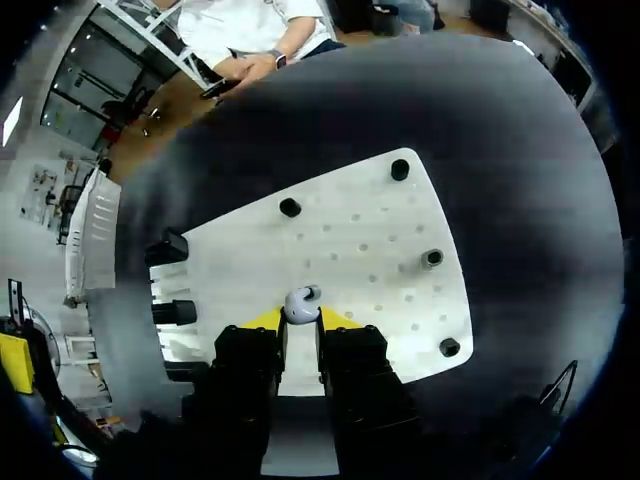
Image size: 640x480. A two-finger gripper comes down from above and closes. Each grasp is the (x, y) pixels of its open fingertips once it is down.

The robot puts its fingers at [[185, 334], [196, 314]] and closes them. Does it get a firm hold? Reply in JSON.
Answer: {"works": false, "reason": "finger_hits_object"}

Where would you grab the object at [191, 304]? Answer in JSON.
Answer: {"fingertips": [[183, 327], [202, 293]]}

